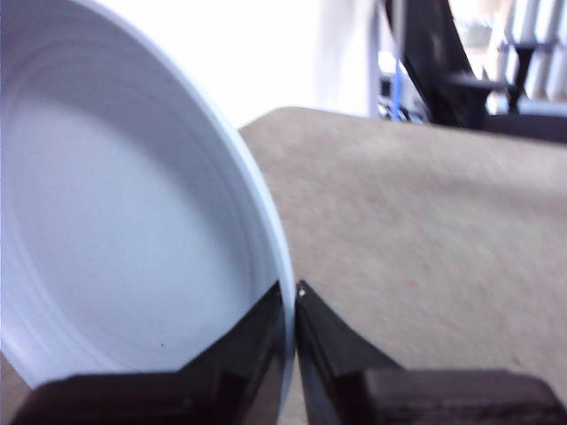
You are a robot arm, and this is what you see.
Distance of pixel (x=256, y=218) from the lens? Answer: About 12.1 cm
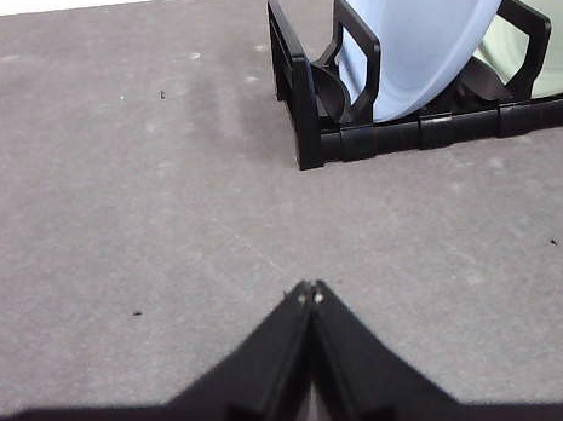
Distance of pixel (x=549, y=151) from the lens? Answer: About 35.3 cm
